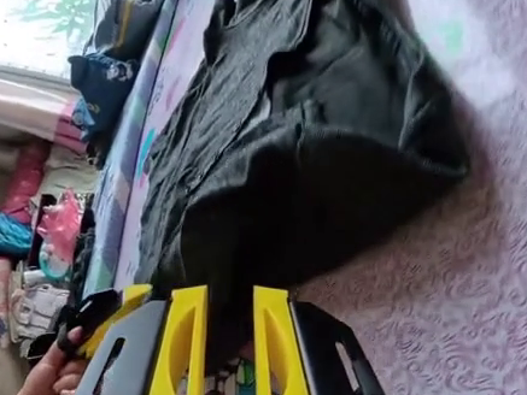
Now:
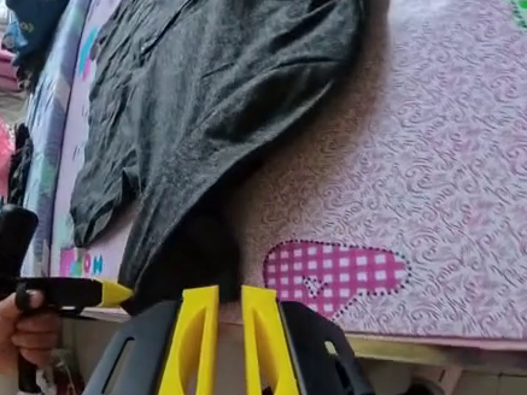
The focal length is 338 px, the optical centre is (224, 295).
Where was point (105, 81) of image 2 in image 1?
[155, 211]
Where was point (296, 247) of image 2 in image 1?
out of view
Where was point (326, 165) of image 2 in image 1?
out of view
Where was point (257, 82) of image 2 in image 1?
out of view
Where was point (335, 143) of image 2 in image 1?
out of view
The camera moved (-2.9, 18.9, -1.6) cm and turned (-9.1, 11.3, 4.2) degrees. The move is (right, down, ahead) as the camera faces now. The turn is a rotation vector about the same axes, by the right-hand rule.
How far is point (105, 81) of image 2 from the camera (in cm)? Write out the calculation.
In image 1: (155, 211)
Lens distortion: too large to triangulate
Depth by eye ≈ 58.1 cm
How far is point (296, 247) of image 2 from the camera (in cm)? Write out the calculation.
In image 1: out of view, so can't triangulate
Depth by eye ≈ 22.9 cm
